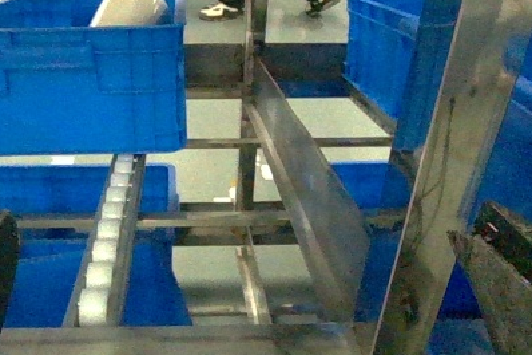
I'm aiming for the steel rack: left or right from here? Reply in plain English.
Measured against the claw, the steel rack lies right.
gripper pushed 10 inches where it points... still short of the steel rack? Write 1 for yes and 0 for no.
0
